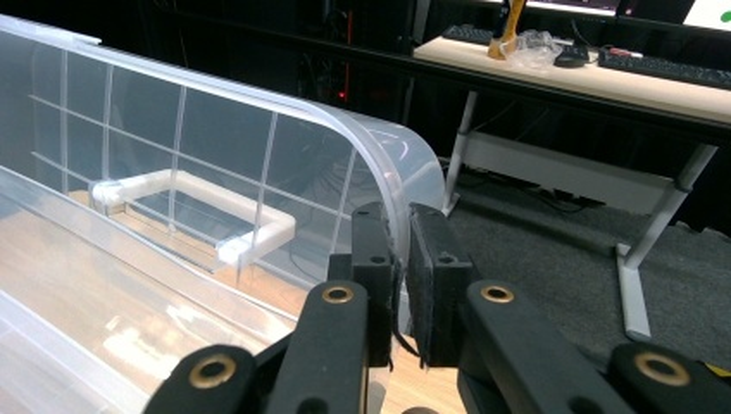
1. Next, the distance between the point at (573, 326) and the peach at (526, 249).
no peach in view
